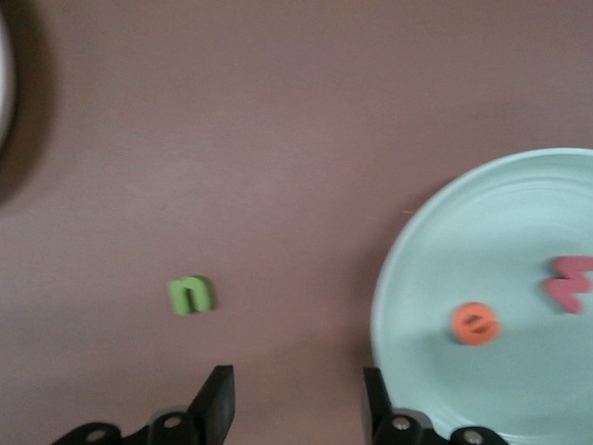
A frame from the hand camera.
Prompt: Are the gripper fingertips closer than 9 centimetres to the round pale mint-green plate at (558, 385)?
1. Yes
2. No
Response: 2

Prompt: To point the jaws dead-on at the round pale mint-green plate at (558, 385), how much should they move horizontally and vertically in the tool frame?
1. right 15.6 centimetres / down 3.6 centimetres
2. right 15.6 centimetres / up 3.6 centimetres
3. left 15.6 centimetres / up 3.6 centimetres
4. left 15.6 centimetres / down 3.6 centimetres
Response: 1

